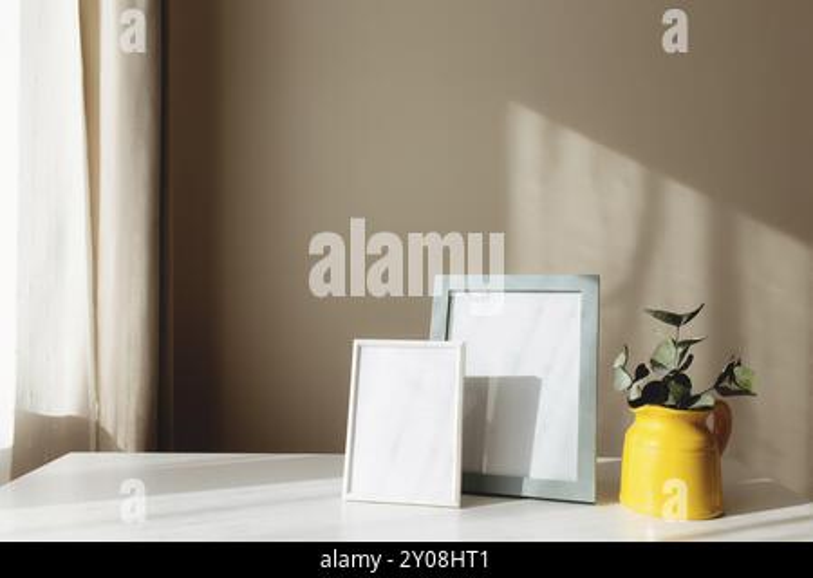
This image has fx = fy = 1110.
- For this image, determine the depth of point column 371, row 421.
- About 1369 mm from the camera.
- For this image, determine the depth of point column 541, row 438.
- About 1340 mm from the camera.
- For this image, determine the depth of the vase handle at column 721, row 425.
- About 1388 mm from the camera.
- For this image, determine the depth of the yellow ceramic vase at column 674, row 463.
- About 1266 mm from the camera.
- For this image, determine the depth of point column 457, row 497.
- About 1311 mm from the camera.
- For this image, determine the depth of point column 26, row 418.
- About 1645 mm from the camera.
